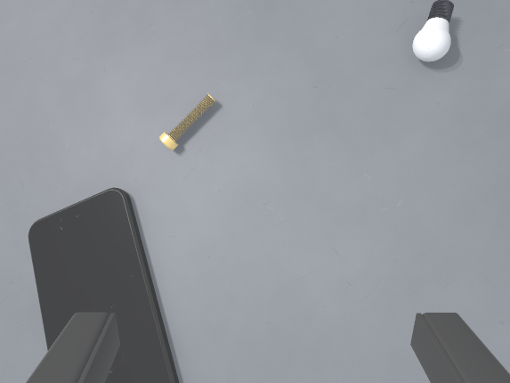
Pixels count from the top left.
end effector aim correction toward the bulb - 0.099 metres right, then 0.066 metres up
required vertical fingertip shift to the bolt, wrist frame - 0.011 metres up
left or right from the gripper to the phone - left
